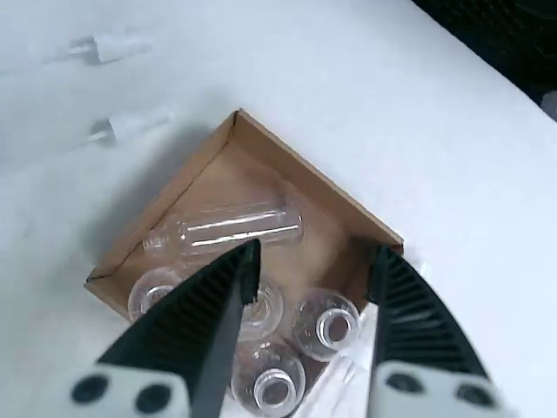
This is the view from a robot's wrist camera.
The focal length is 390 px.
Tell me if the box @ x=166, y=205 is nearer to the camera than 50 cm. Yes.
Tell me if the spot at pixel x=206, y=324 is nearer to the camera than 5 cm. No.
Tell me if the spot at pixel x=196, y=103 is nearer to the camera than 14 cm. No.
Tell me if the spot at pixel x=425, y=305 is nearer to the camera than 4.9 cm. No.
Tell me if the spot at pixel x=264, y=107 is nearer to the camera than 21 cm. No.
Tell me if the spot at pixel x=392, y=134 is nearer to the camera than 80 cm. Yes.
